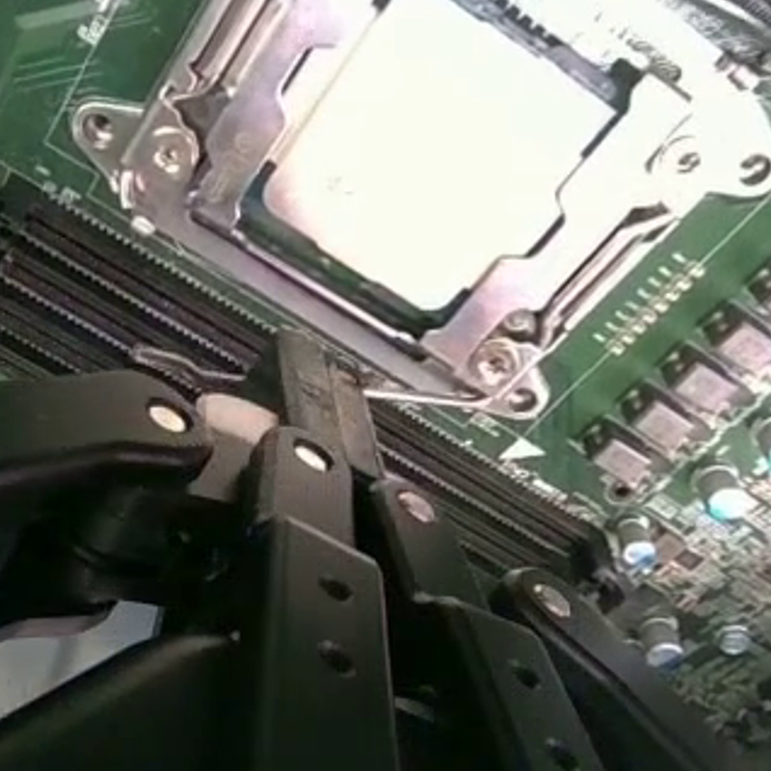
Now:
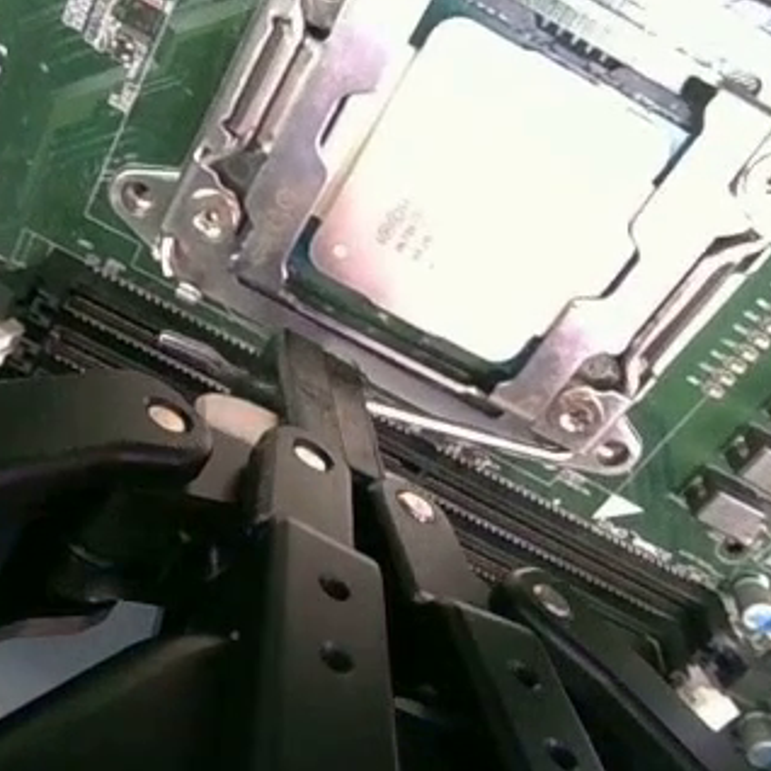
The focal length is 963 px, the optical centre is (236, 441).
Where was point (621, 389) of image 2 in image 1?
[536, 341]
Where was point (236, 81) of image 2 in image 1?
[205, 25]
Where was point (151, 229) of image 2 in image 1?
[110, 161]
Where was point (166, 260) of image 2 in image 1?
[124, 193]
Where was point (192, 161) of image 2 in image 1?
[156, 98]
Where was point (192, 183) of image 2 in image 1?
[155, 120]
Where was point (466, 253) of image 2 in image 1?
[408, 206]
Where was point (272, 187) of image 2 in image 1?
[233, 130]
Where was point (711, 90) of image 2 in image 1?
[638, 74]
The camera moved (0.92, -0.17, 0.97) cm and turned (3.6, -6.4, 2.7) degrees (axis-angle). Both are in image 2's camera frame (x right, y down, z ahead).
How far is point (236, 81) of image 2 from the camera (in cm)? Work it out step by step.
In image 1: (205, 25)
Lens distortion: small
Without the rotation = (205, 25) rotated by (-3.6, 6.4, -2.7) degrees = (294, 94)
Disparity in x = 294 - 236 = 58 px
Pixels from centre = 294 - 236 = 58 px
Depth = (focal length × move right - pixels from centre × move ahead) / disparity = (963 × 0.92 - 58 × 0.97) / 58 = (885.96 - 56.26) / 58 = 829.7 / 58 = 14.3 cm
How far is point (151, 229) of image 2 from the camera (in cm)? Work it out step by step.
In image 1: (110, 161)
Lens distortion: small
Without the rotation = (110, 161) rotated by (-3.6, 6.4, -2.7) degrees = (208, 231)
Disparity in x = 208 - 151 = 57 px
Pixels from centre = 208 - 236 = -28 px
Depth = (focal length × move right - pixels from centre × move ahead) / disparity = (963 × 0.92 - (-28) × 0.97) / 57 = (885.96 - (-27.16)) / 57 = 913.12 / 57 = 16.0 cm
